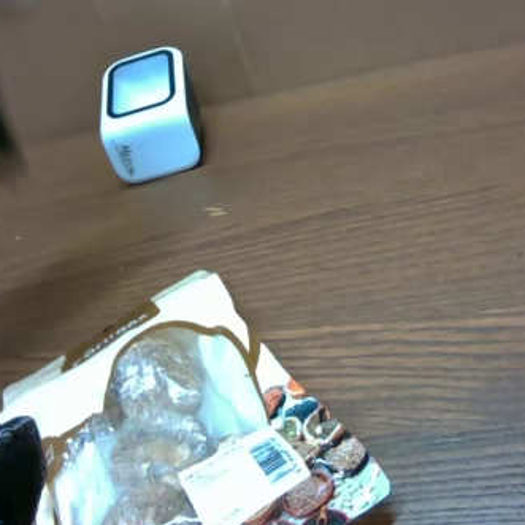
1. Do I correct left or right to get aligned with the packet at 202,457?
Left.
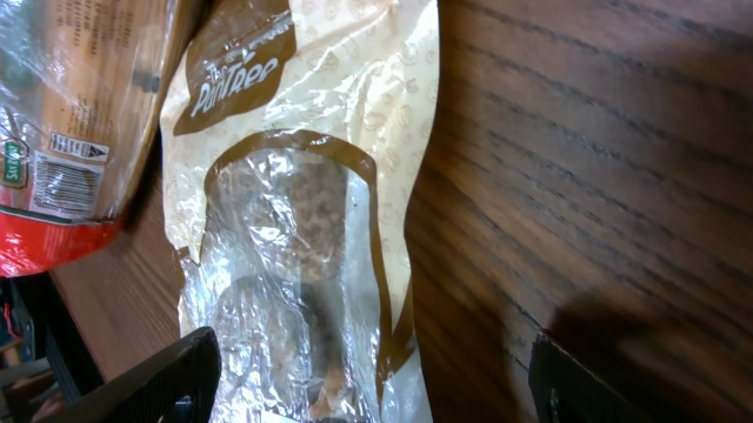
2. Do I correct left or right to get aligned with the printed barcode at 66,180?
Left.
